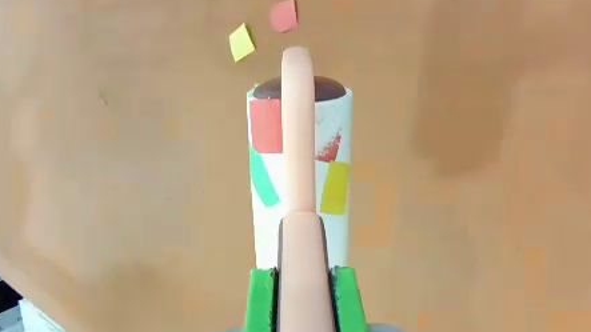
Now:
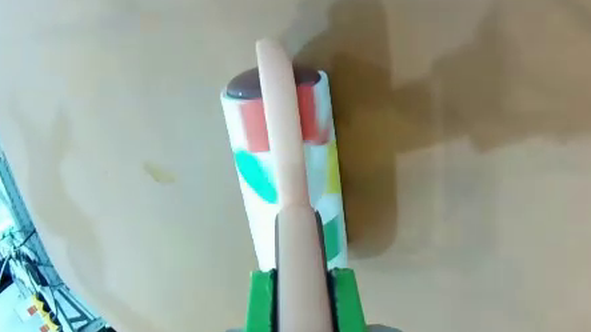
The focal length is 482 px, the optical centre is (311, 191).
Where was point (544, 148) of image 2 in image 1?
[348, 44]
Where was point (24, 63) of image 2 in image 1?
[12, 27]
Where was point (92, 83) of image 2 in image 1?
[75, 37]
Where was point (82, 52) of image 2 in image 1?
[73, 14]
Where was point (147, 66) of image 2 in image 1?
[125, 20]
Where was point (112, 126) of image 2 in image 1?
[81, 69]
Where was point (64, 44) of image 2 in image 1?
[59, 9]
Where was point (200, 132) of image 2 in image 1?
[152, 63]
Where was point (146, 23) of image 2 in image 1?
out of view
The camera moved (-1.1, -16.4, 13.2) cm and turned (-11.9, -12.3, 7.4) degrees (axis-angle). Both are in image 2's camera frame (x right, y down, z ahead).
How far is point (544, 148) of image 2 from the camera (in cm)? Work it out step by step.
Match in image 1: (348, 44)
Lens distortion: too large to triangulate
Estimated depth ≈ 16.7 cm
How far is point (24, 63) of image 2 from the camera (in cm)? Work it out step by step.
Match in image 1: (12, 27)
Lens distortion: too large to triangulate
Estimated depth ≈ 47.7 cm
